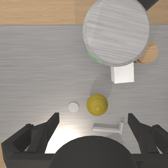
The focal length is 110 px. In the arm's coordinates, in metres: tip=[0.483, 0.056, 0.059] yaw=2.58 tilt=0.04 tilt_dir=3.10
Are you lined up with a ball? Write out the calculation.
Ball: pixel (97, 104)
Where the gripper would land: (92, 101)
Offset right in the image ≈ 0.008 m
Offset up in the image ≈ -0.005 m
Image right, in the arm's axes = (cos(yaw), sin(yaw)) = (cos(2.58), sin(2.58)) = (-0.846, 0.533)
Image up, in the arm's axes = (-sin(yaw), cos(yaw)) = (-0.533, -0.846)
Move = offset right * image right + offset up * image up = 0.008 * (-0.846, 0.533) + (-0.005) * (-0.533, -0.846) = (-0.004, 0.008) m
Goal = tip + move = (0.483, 0.056) + (-0.004, 0.008) = (0.479, 0.064) m
Distance to move = sqrt((-0.004)^2 + 0.008^2) = 0.009 m
Lined up (within 0.02 m)? 0.009 < 0.02, so yes
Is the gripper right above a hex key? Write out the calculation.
Hex key: pixel (110, 129)
Where the gripper would land: (92, 101)
Offset right in the image ≈ 0.040 m
Offset up in the image ≈ -0.077 m
Image right, in the arm's axes = (cos(yaw), sin(yaw)) = (cos(2.58), sin(2.58)) = (-0.846, 0.533)
Image up, in the arm's axes = (-sin(yaw), cos(yaw)) = (-0.533, -0.846)
Move = offset right * image right + offset up * image up = 0.040 * (-0.846, 0.533) + (-0.077) * (-0.533, -0.846) = (0.007, 0.086) m
Goal = tip + move = (0.483, 0.056) + (0.007, 0.086) = (0.490, 0.142) m
Distance to move = sqrt(0.007^2 + 0.086^2) = 0.086 m
Lined up (within 0.02 m)? 0.086 >= 0.02, so no
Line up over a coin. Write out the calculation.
Coin: pixel (73, 107)
Where the gripper would land: (92, 101)
Offset right in the image ≈ -0.040 m
Offset up in the image ≈ -0.026 m
Image right, in the arm's axes = (cos(yaw), sin(yaw)) = (cos(2.58), sin(2.58)) = (-0.846, 0.533)
Image up, in the arm's axes = (-sin(yaw), cos(yaw)) = (-0.533, -0.846)
Move = offset right * image right + offset up * image up = -0.040 * (-0.846, 0.533) + (-0.026) * (-0.533, -0.846) = (0.048, 0.001) m
Goal = tip + move = (0.483, 0.056) + (0.048, 0.001) = (0.531, 0.057) m
Distance to move = sqrt(0.048^2 + 0.001^2) = 0.048 m
Lined up before the move (within 0.02 m)? 0.048 >= 0.02, so no
